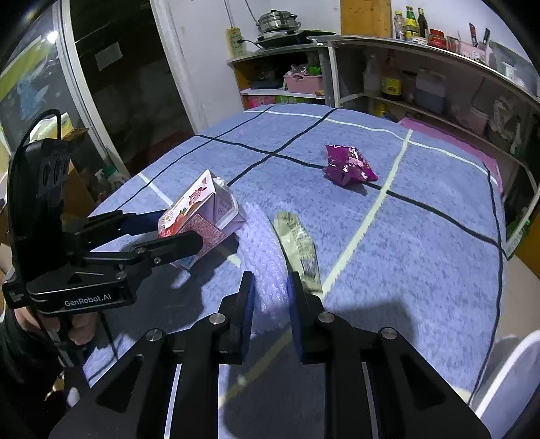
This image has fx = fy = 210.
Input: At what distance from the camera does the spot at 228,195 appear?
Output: 162 mm
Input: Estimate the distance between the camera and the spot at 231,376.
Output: 114 mm
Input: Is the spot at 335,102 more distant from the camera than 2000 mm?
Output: No
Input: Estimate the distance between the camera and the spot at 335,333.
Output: 68 mm
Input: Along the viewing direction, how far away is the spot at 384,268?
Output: 143 mm
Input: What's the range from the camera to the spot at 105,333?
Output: 142 mm
